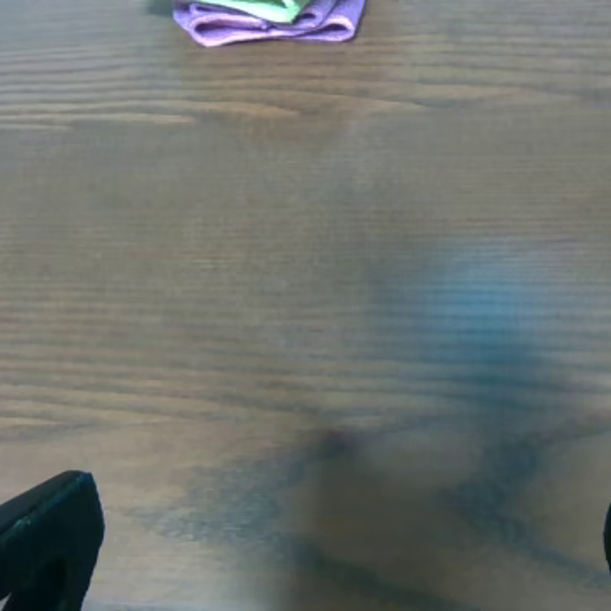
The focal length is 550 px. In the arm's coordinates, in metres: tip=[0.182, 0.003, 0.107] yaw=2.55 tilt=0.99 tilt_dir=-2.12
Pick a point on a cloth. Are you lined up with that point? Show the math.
Cloth: at (218, 26)
Going straight down, the gripper lands at: (364, 569)
Gap right in the image ≈ -0.090 m
Gap up in the image ≈ 0.307 m
Image right, in the arm's axes = (cos(yaw), sin(yaw)) = (cos(2.55), sin(2.55)) = (-0.830, 0.558)
Image up, in the arm's axes = (-sin(yaw), cos(yaw)) = (-0.558, -0.830)
Move = gap right × image right + gap up × image up = -0.090 × (-0.830, 0.558) + 0.307 × (-0.558, -0.830) = (-0.097, -0.305) m
Target = tip + move = (0.182, 0.003) + (-0.097, -0.305) = (0.085, -0.302) m
Length of the move = √((-0.097)² + (-0.305)²) = 0.320 m
Lined up (within 0.02 m)? 0.320 ≥ 0.02, so no
